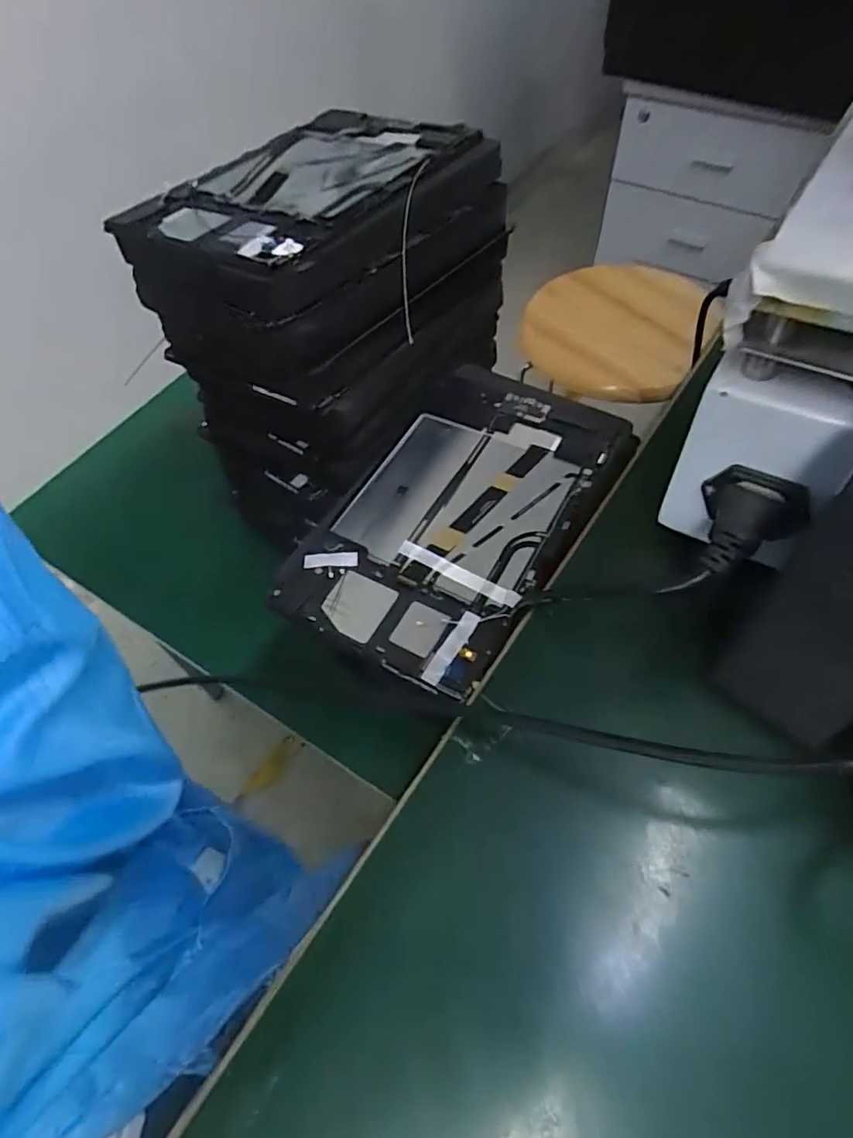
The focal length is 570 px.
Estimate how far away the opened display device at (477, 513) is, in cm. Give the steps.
Opposite edges: (544, 390), (361, 659)
True span ≈ 22.8 cm
Apparent span = sqrt((544 - 361)^2 + (659 - 390)^2) = 325 px
Depth = focal length * true span / apparent span = 570 * 22.8 / 325 = 40.0 cm
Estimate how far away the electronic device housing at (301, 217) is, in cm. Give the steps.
Opposite edges: (162, 281), (478, 130)
True span ≈ 24.4 cm
Apparent span = sqrt((478 - 162)^2 + (281 - 130)^2) = 350 px
Depth = focal length * true span / apparent span = 570 * 24.4 / 350 = 39.7 cm
